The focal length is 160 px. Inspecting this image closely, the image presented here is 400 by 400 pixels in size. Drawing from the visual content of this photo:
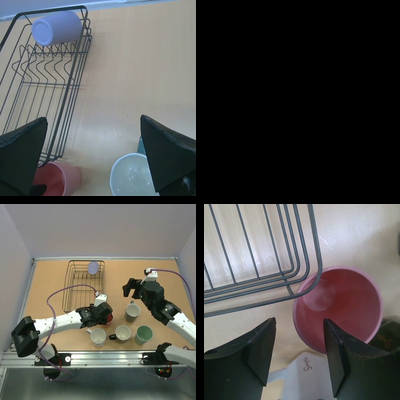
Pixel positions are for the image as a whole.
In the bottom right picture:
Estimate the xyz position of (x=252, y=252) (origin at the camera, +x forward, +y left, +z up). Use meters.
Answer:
(0.214, 0.066, 0.065)

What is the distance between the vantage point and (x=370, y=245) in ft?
0.740

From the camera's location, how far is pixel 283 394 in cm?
17.2

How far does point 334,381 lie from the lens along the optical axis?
107mm

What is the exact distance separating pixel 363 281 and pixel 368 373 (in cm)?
10.7

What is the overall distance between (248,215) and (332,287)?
0.484 ft

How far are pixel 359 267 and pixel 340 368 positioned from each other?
18.0 cm

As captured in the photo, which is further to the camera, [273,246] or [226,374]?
[273,246]

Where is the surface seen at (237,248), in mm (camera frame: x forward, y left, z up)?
(217, 88, 72)

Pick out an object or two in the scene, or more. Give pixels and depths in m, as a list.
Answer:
- pink ceramic cup [341, 306]: 0.210 m

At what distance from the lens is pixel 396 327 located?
0.646 feet

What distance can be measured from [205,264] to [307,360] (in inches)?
7.42

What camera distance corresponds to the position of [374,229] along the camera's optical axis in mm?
222

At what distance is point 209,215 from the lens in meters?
0.207

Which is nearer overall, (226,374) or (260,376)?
(226,374)

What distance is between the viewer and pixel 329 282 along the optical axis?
0.751ft

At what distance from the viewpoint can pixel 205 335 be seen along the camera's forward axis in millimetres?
236
